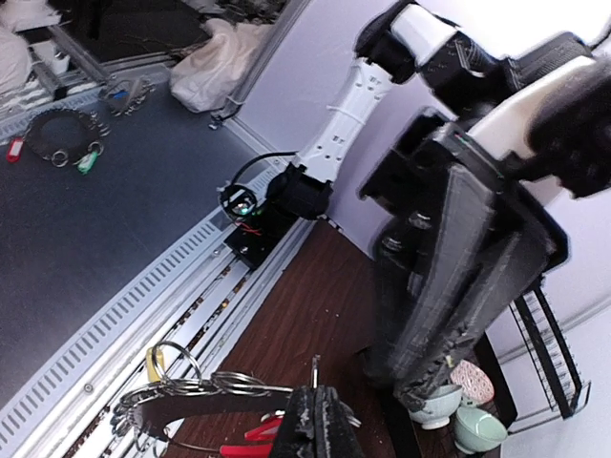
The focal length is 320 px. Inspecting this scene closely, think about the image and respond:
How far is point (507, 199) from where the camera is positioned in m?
0.112

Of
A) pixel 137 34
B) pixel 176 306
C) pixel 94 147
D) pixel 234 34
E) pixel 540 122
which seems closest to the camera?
pixel 540 122

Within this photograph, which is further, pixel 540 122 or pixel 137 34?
pixel 137 34

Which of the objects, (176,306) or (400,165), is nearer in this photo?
(400,165)

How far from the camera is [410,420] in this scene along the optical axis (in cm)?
40.3

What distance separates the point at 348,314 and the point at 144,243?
0.368 m

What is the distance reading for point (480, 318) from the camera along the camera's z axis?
96 mm

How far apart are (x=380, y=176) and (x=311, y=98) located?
555mm

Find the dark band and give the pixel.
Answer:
(191,405)

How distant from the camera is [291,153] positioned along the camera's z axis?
715mm

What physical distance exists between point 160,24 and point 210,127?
2.551 metres

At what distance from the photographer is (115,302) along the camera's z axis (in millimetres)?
344

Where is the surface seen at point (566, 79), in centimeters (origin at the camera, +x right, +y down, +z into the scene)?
(8.4, -4.8, 7.6)

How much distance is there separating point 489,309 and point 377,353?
42 millimetres

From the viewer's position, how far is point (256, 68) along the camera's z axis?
63.6 centimetres

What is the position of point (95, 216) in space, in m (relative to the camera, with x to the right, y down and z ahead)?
(-0.302, -0.014, 0.390)

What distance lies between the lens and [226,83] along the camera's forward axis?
628 mm

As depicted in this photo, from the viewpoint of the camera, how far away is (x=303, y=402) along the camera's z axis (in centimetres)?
8.0
